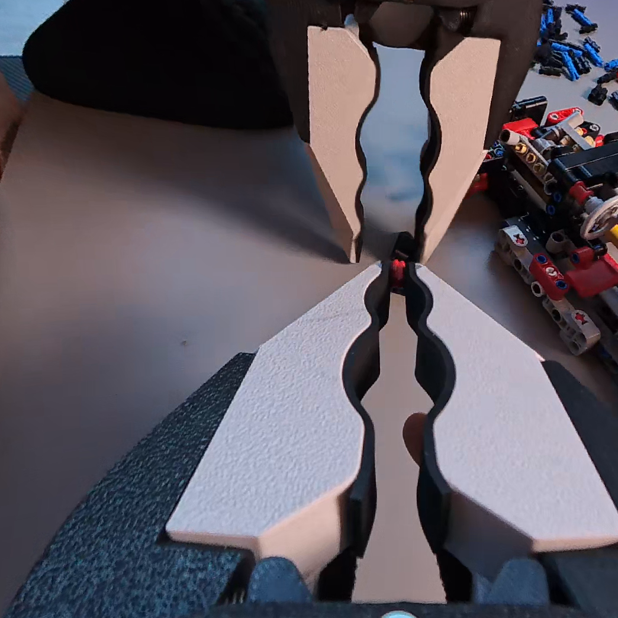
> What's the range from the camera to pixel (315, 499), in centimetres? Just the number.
6.9
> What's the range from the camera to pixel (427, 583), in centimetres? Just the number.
15.7
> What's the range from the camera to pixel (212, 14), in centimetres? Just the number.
33.2
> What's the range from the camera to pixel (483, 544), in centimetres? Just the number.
6.5
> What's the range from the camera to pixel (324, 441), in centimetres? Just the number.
7.8
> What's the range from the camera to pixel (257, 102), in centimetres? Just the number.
29.0
